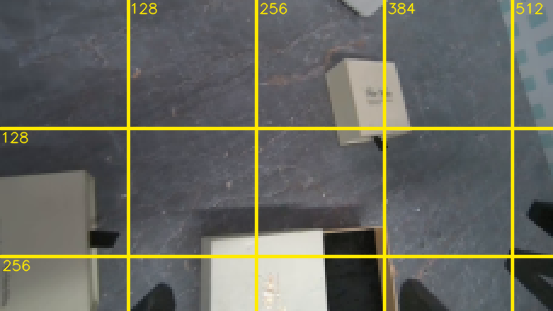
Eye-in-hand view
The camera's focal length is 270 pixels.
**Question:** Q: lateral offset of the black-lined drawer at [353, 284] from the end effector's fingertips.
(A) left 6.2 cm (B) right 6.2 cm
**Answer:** B

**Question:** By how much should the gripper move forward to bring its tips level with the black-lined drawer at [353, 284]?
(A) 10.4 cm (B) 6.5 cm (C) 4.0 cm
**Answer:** A

